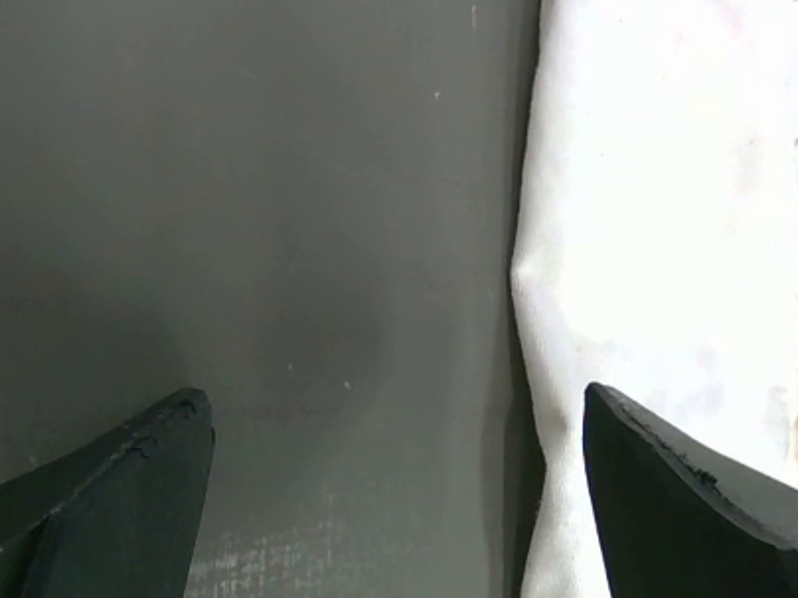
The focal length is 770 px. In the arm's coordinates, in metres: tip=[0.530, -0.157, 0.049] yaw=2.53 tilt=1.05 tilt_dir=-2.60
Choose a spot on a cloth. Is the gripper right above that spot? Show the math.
Cloth: at (757, 152)
Where the gripper would land: (330, 399)
Offset right in the picture ≈ 0.120 m
Offset up in the picture ≈ 0.064 m
Picture right, in the arm's axes = (cos(yaw), sin(yaw)) = (cos(2.53), sin(2.53)) = (-0.819, 0.574)
Picture up, in the arm's axes = (-sin(yaw), cos(yaw)) = (-0.574, -0.819)
Move = offset right × picture right + offset up × picture up = 0.120 × (-0.819, 0.574) + 0.064 × (-0.574, -0.819) = (-0.135, 0.016) m
New position = tip + move = (0.530, -0.157) + (-0.135, 0.016) = (0.395, -0.141) m
Distance to move = √((-0.135)² + 0.016²) = 0.136 m
Lined up (within 0.02 m)? 0.136 ≥ 0.02, so no
